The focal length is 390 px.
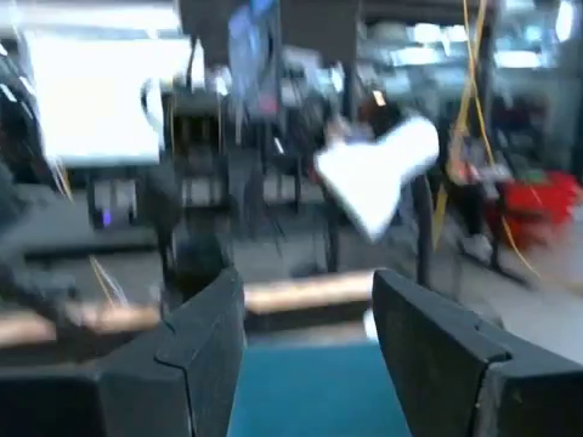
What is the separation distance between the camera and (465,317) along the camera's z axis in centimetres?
7.7

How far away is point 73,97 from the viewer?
8.491 ft

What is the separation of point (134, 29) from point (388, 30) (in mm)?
2194

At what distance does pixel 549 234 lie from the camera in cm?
388.3

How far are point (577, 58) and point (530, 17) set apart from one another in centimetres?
74.8

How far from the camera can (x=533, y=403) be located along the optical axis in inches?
1.99

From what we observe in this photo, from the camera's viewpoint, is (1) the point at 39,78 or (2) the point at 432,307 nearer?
(2) the point at 432,307

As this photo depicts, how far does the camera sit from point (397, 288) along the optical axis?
0.299 ft

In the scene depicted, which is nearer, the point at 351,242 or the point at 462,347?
the point at 462,347

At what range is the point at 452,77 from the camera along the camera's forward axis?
3788mm

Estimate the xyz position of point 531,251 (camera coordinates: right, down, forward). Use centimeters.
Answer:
(213.2, 29.8, 356.3)

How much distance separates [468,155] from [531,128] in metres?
2.40

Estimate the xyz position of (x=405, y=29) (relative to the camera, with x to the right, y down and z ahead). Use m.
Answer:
(1.026, -1.712, 3.589)

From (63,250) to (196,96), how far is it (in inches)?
27.32

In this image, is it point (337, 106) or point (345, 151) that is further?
point (337, 106)

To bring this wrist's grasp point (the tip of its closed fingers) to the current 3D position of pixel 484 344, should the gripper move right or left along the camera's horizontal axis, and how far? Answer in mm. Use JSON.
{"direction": "right", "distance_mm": 25}

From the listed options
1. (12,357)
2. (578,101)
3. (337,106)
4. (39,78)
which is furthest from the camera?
(578,101)

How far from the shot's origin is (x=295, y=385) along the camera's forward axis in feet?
1.23

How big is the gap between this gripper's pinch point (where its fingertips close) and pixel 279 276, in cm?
285.3

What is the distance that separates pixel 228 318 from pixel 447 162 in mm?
2509

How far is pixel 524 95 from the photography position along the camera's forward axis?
4.26 metres

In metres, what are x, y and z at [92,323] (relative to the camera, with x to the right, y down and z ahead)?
(-0.326, 0.172, 0.631)

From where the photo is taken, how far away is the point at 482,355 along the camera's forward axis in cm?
6.2

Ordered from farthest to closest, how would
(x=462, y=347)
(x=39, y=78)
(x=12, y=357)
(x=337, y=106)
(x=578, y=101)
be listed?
(x=578, y=101) → (x=337, y=106) → (x=39, y=78) → (x=12, y=357) → (x=462, y=347)

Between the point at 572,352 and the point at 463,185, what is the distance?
106.5cm

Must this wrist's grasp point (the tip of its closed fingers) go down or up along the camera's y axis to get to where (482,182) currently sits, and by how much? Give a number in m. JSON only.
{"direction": "up", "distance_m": 0.251}

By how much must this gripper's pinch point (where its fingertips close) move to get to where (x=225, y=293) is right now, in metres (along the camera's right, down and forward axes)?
(-0.021, -0.002, -0.024)
